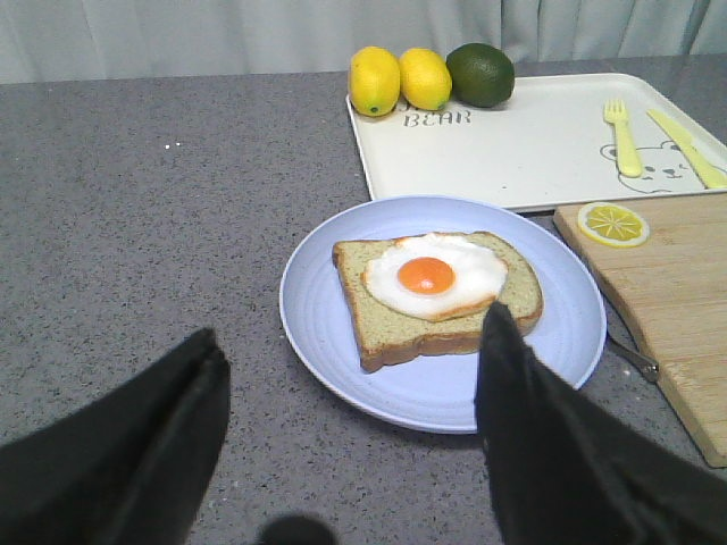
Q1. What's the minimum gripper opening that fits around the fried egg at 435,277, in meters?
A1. 0.101

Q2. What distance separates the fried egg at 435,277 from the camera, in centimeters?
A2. 40.0

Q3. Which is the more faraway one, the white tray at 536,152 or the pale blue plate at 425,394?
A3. white tray

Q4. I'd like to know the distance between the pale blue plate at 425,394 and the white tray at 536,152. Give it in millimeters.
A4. 332

